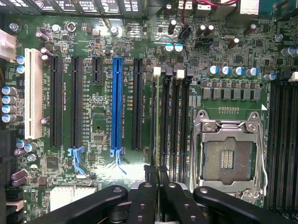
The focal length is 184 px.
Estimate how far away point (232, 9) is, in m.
0.168
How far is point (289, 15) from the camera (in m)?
0.181
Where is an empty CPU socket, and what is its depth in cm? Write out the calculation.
Location: (228, 154)
Endpoints: (226, 119), (232, 192)
Apparent size = sqrt((232 - 226)**2 + (192 - 119)**2) = 73 px
Actual size ~ 7.7 cm
Distance from the camera = focal length * actual size / apparent size = 184 * 7.7 / 73 = 19.4 cm
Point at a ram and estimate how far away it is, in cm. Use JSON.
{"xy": [157, 116], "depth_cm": 18.9}
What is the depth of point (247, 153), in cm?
19.3
